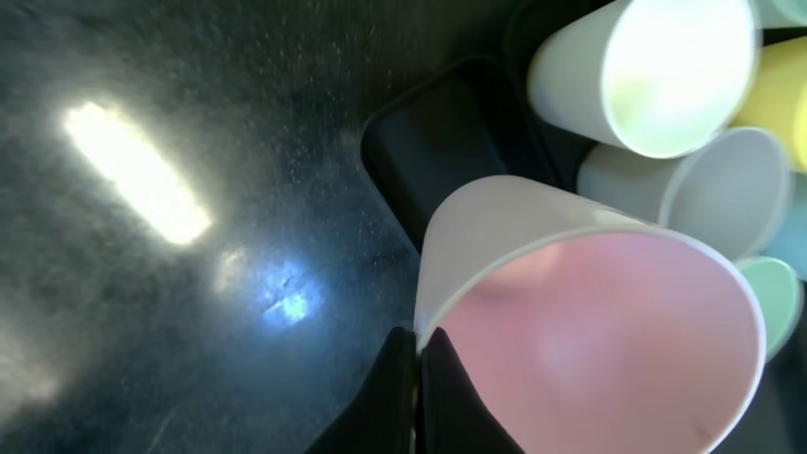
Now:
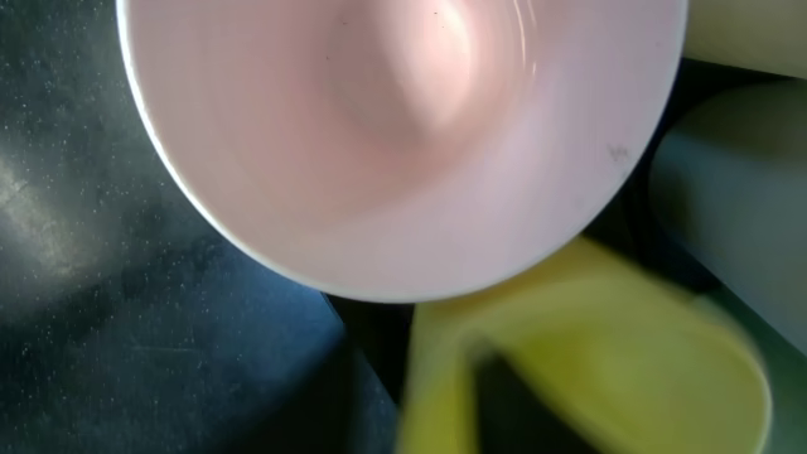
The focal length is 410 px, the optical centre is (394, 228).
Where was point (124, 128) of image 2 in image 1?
[286, 217]
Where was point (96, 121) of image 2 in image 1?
[270, 216]
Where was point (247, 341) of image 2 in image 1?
[361, 337]
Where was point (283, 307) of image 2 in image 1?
[382, 310]
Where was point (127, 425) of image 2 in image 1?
[283, 414]
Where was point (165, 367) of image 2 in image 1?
[309, 366]
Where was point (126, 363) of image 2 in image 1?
[284, 369]
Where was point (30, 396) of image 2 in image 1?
[219, 406]
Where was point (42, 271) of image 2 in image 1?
[232, 316]
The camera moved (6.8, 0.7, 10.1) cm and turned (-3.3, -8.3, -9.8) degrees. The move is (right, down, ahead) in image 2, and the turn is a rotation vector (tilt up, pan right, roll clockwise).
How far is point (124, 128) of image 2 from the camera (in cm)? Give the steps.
Match in image 1: (286, 217)
Lens distortion: small
With the camera's turn undone = (286, 217) rotated by (3.3, 8.3, 9.8) degrees = (352, 181)
Disparity in x = 352 - 124 = 228 px
Pixels from centre = 352 - 394 = -42 px
Depth = (focal length * move right - pixels from centre * move ahead) / disparity = (410 * 6.8 - (-42) * 10.1) / 228 = (2788 - (-424.2)) / 228 = 3212.2 / 228 = 14.1 cm
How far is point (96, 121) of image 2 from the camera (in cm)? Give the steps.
Match in image 1: (270, 216)
Lens distortion: small
With the camera's turn undone = (270, 216) rotated by (3.3, 8.3, 9.8) degrees = (338, 178)
Disparity in x = 338 - 96 = 242 px
Pixels from centre = 338 - 394 = -56 px
Depth = (focal length * move right - pixels from centre * move ahead) / disparity = (410 * 6.8 - (-56) * 10.1) / 242 = (2788 - (-565.6)) / 242 = 3353.6 / 242 = 13.9 cm
